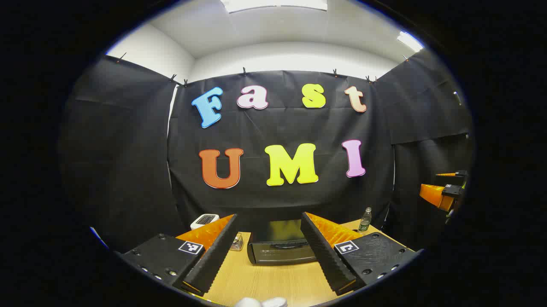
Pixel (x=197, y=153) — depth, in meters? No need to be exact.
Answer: 0.83 m
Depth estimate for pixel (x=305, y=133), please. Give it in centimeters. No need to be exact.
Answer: 85 cm
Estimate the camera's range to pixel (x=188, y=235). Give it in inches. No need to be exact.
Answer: 3 in
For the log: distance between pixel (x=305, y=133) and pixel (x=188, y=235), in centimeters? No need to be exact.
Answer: 86 cm
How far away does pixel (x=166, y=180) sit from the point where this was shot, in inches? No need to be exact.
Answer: 28 in
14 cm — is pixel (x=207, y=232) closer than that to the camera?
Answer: yep
